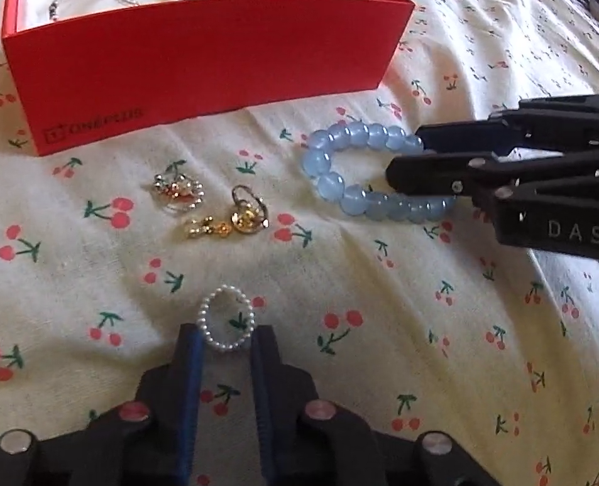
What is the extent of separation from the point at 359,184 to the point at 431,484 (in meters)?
0.125

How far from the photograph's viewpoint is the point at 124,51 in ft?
0.361

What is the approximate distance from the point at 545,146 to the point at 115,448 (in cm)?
20.4

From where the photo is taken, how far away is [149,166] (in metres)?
0.136

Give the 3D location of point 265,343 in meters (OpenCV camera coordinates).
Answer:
(-0.009, 0.028, 0.106)

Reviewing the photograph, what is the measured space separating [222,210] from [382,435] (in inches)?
3.70

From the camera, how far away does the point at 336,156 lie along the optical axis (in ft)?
0.550

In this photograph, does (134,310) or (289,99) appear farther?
(289,99)

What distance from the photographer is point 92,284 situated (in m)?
0.108

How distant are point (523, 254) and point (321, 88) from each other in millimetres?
125

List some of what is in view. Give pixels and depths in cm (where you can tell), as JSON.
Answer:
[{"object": "small white pearl ring", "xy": [225, 327]}, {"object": "red box", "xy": [203, 60], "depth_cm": 13.2}, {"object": "blue bead bracelet", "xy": [367, 173]}]

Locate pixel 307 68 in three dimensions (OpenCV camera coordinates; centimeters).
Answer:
(0.6, -7.8, 16.3)

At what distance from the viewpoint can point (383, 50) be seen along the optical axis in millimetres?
176

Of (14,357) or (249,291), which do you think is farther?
(249,291)

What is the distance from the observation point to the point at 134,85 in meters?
0.124

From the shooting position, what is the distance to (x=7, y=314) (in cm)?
9.1

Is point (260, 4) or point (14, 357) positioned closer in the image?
point (14, 357)

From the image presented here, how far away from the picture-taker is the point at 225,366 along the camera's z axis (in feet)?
0.369
